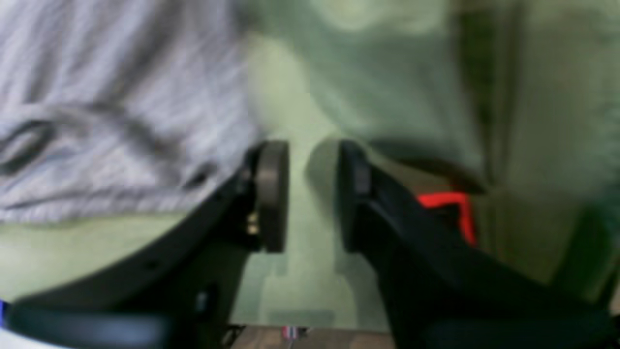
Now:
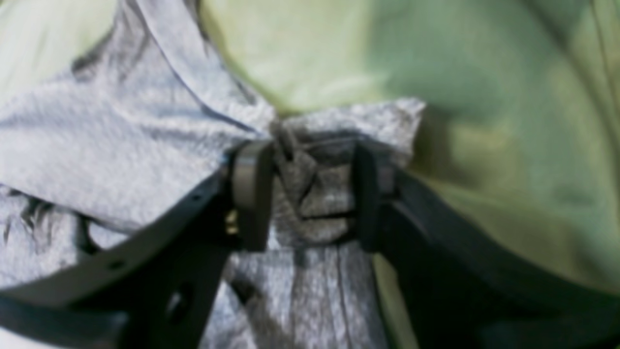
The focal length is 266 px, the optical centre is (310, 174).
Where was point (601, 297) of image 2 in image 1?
on the gripper
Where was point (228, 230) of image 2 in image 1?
on the gripper
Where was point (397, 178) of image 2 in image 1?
on the gripper
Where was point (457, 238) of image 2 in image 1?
on the gripper
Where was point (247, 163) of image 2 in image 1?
moved
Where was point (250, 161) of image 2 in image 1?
moved
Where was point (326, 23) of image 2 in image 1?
out of view
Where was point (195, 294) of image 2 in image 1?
on the gripper
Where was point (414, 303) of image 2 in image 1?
on the gripper
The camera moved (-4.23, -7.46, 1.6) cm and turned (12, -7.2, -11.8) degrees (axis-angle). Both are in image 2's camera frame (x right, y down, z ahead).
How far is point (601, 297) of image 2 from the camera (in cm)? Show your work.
Same point in image 1: it moves with the camera, so can't triangulate
Depth by eye: about 4.5 cm
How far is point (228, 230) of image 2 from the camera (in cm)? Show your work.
Same point in image 1: it moves with the camera, so can't triangulate
Depth by eye: about 9.0 cm
